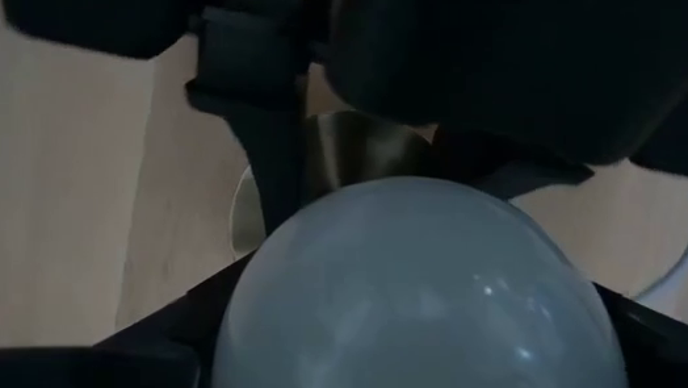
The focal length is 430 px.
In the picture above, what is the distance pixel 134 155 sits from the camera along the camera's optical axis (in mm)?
187

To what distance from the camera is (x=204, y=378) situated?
6.3cm

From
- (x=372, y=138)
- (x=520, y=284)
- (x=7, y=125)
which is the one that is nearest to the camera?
(x=520, y=284)

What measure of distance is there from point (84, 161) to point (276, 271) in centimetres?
16.0

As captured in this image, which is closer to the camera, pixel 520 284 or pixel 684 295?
pixel 520 284

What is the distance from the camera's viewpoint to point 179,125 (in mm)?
187

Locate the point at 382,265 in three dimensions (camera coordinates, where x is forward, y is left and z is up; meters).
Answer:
(0.061, -0.005, -0.010)

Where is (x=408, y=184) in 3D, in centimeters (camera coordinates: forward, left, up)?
(7.3, -1.1, 0.2)

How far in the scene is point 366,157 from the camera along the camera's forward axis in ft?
0.40

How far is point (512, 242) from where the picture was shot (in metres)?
0.07

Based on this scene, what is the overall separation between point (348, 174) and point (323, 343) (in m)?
0.07

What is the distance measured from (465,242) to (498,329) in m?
0.01

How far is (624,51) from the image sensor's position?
0.06 m

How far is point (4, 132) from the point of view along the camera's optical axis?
7.23 inches

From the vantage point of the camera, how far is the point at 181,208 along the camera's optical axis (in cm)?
19.0

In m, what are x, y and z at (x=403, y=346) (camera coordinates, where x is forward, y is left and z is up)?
(0.057, -0.008, -0.020)

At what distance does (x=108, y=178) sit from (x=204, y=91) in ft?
0.38

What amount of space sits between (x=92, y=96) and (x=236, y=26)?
12.5 cm

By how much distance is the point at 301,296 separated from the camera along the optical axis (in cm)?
6.2

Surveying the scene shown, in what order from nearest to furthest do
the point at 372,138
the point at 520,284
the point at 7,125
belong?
the point at 520,284
the point at 372,138
the point at 7,125

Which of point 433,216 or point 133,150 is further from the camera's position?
point 133,150

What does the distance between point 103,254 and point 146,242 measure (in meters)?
0.02

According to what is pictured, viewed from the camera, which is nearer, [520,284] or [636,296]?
[520,284]
